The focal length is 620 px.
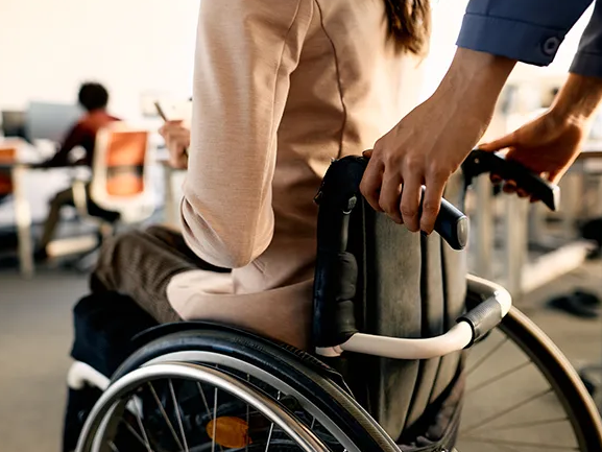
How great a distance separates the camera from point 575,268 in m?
3.51

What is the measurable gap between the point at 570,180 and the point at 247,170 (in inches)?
159

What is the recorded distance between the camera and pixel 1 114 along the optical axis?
4.98 metres

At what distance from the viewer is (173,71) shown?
22.7 feet

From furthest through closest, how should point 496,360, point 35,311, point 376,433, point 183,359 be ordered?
point 35,311 → point 496,360 → point 183,359 → point 376,433

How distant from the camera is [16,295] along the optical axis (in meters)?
3.24

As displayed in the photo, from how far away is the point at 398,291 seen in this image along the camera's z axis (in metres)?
0.67

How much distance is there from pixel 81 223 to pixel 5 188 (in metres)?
1.23

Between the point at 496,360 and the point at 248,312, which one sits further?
the point at 496,360

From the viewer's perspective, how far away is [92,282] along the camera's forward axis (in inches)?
42.0

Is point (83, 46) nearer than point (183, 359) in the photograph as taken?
No

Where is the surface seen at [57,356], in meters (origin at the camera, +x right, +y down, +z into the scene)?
(-0.92, 0.49, 2.30)

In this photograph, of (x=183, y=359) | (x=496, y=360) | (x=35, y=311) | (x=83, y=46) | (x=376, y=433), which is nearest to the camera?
(x=376, y=433)

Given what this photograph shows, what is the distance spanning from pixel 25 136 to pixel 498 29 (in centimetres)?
498

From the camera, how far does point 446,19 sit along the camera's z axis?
52.5 inches

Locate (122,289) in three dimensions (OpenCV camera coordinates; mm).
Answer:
(-301, 107, 1031)

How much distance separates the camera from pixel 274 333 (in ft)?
2.36

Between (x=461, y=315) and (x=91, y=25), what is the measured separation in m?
6.64

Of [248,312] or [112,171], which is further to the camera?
[112,171]

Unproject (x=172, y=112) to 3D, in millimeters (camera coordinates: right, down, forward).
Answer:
(-216, -191, 1021)

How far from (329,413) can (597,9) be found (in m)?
0.62

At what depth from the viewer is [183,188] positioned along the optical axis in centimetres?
71

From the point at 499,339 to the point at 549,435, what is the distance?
70cm
